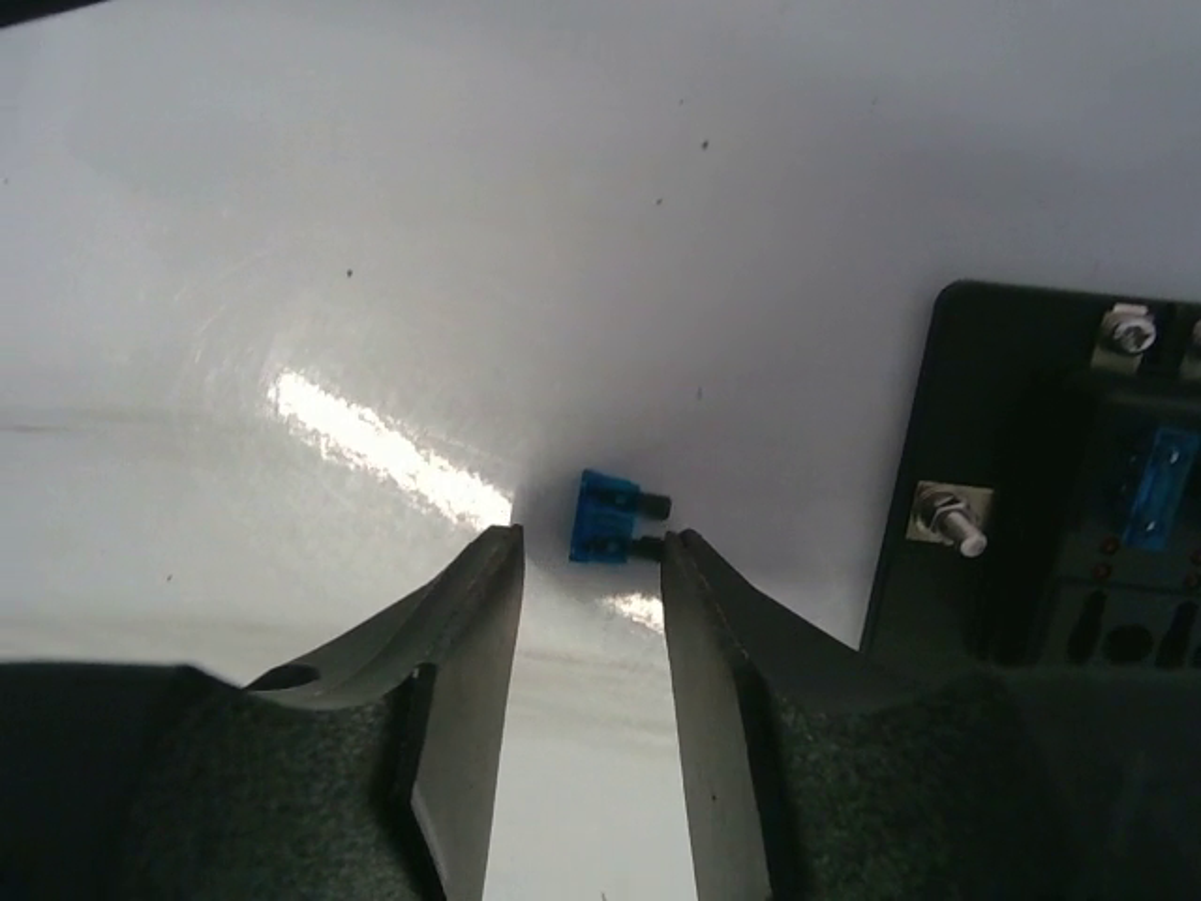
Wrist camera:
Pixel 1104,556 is 2 cm above the tabletop.
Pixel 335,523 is 0 cm above the tabletop.
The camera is 14 cm above the tabletop.
